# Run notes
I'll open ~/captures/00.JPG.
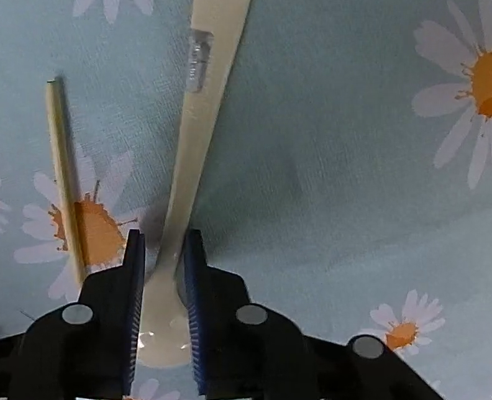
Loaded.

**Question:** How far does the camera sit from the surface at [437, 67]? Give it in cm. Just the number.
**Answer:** 10.7

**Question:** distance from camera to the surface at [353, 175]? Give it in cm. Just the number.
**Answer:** 12.0

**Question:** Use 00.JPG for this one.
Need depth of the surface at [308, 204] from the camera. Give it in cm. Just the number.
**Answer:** 12.4

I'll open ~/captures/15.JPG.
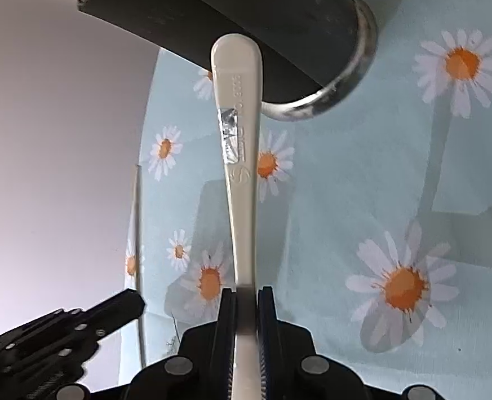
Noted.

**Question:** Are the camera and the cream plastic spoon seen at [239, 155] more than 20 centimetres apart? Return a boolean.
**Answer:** False

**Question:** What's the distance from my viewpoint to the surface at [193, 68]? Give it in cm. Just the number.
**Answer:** 35.6

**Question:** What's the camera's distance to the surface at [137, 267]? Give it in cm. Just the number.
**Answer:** 35.7

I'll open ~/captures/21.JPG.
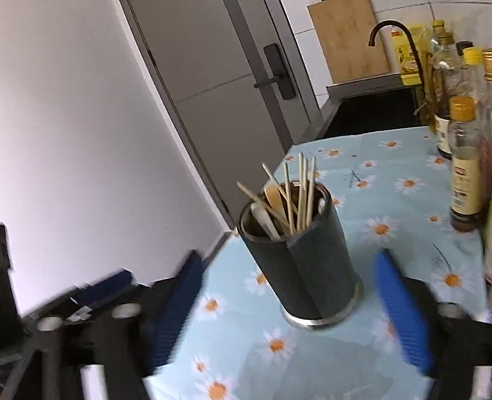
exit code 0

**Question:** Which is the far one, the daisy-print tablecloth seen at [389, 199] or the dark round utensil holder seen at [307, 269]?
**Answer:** daisy-print tablecloth

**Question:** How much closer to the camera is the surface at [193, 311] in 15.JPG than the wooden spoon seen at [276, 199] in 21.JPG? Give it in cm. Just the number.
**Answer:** 6.9

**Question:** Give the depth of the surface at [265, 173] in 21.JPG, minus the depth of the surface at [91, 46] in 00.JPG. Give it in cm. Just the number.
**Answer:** 157.4

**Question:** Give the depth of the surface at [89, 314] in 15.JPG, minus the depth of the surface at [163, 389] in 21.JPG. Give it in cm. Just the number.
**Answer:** -12.7

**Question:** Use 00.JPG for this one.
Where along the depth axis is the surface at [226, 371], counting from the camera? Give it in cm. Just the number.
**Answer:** 6.9

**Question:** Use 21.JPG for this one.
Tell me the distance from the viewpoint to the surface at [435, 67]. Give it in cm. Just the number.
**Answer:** 40.5

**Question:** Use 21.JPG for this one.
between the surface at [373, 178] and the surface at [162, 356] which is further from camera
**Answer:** surface at [373, 178]

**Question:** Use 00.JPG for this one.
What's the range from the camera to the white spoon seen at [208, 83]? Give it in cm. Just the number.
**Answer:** 10.7

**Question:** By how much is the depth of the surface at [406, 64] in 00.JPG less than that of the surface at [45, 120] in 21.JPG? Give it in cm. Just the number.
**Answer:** 102.1

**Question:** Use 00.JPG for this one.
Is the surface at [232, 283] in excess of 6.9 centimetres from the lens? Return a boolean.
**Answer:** True

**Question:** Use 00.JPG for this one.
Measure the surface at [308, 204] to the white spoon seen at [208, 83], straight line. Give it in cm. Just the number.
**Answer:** 5.0

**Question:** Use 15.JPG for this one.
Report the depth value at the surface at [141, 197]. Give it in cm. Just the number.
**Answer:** 37.7

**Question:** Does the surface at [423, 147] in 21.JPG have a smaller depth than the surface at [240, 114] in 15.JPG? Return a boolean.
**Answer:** False

